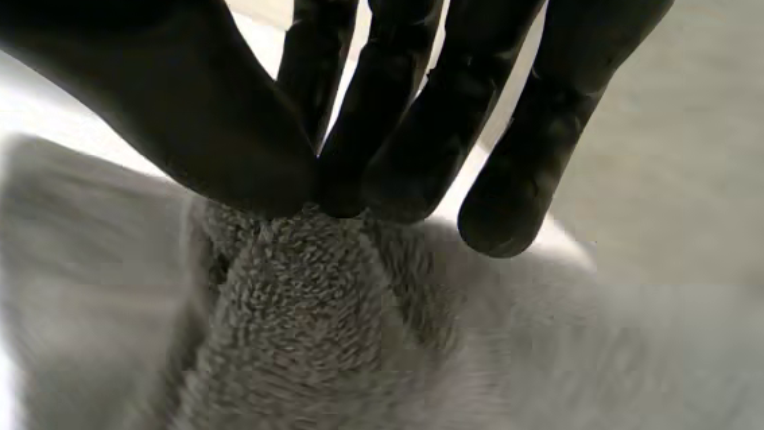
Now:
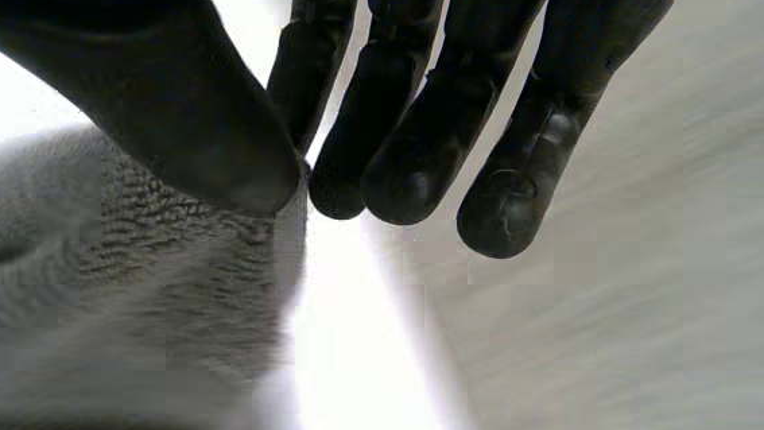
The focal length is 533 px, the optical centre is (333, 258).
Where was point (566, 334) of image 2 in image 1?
out of view
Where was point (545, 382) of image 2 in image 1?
out of view
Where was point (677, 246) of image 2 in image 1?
out of view
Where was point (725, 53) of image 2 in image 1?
out of view
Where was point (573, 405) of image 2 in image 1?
out of view
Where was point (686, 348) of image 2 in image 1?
out of view
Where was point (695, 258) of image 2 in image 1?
out of view
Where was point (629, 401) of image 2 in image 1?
out of view
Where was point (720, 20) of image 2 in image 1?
out of view
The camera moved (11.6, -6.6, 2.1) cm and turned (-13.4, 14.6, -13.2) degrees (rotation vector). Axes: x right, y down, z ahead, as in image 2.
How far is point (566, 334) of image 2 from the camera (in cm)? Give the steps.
Match in image 1: out of view, so can't triangulate
Depth: about 57.8 cm
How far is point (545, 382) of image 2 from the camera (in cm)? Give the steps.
Match in image 1: out of view, so can't triangulate
Depth: about 58.6 cm
